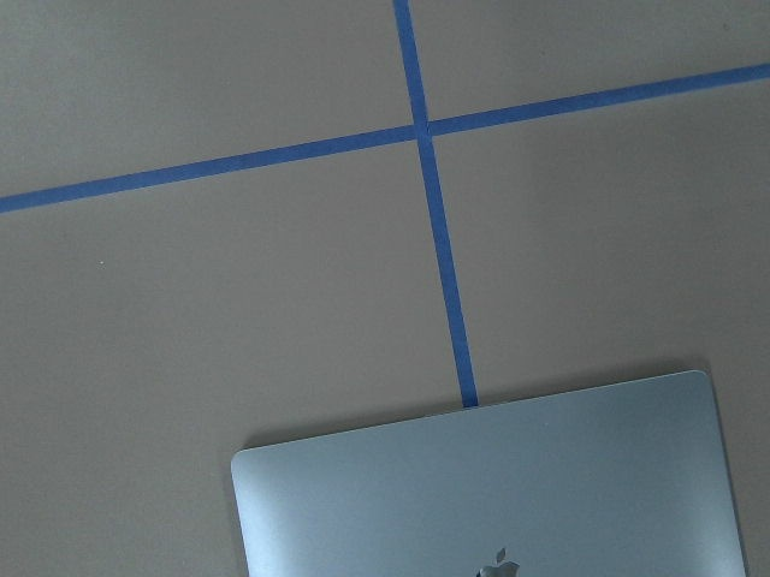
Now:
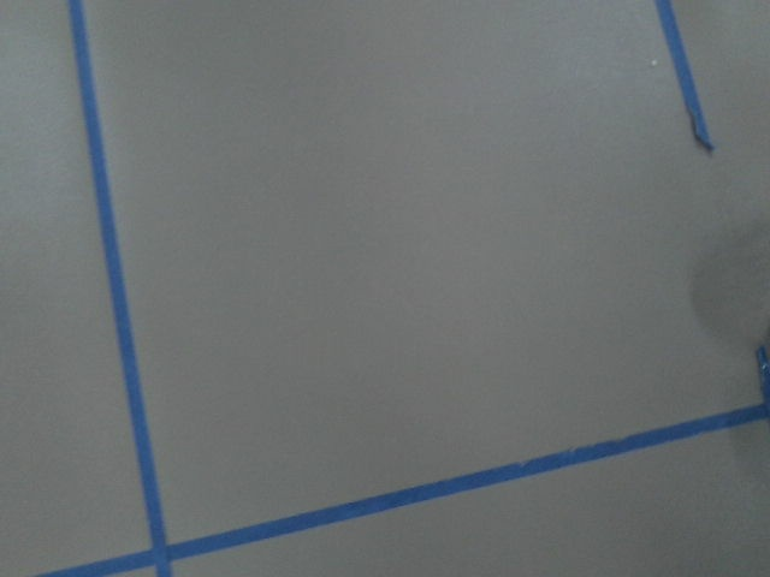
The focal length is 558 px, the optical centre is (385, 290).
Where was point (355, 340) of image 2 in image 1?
out of view
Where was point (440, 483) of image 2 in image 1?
[688, 85]
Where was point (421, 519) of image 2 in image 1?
[667, 118]
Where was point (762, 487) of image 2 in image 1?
out of view
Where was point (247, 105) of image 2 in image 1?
out of view
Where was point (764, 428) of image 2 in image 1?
out of view
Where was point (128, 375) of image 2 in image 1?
out of view
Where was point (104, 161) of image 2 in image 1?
out of view
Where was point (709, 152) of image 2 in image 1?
out of view
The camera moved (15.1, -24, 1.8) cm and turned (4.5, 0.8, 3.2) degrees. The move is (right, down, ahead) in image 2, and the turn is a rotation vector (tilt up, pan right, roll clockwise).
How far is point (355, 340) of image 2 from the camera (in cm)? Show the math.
Same point in image 1: out of view, so can't triangulate
Depth by eye: about 36.7 cm
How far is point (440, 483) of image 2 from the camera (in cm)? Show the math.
Same point in image 1: (688, 85)
Lens distortion: small
Without the rotation = (688, 85) rotated by (-4.5, -0.8, -3.2) degrees = (660, 119)
Disparity in y = 119 - 483 = -364 px
Pixels from centre = 119 - 290 = -171 px
Depth = (focal length * move down - pixels from centre * move ahead) / disparity = (558 * (-24) - (-171) * 1.8) / (-364) = (-13392 - (-307.8)) / (-364) = -13084.2 / (-364) = 35.9 cm
